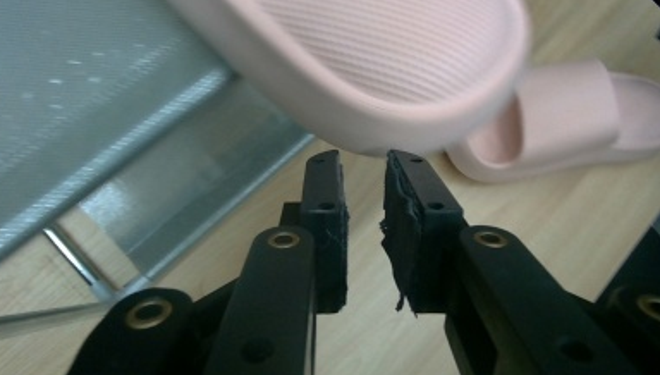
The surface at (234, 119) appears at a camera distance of 32.7 centimetres.
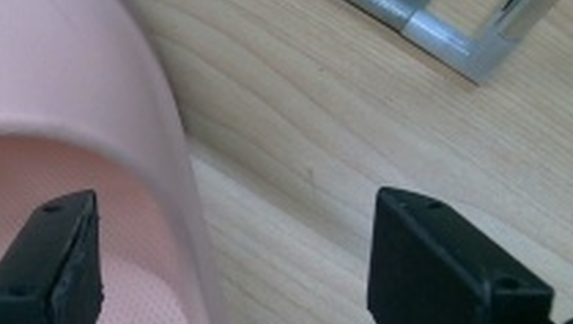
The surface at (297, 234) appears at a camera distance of 20.4 centimetres.
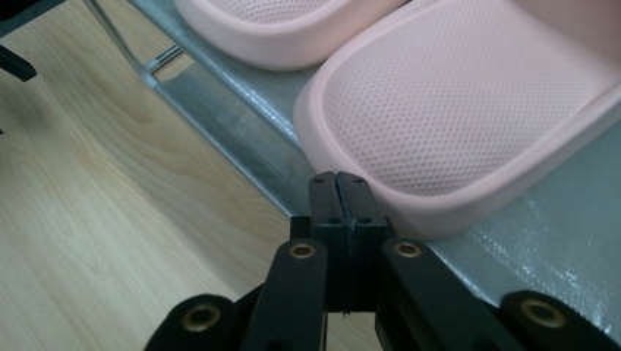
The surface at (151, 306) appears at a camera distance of 28.8 centimetres.
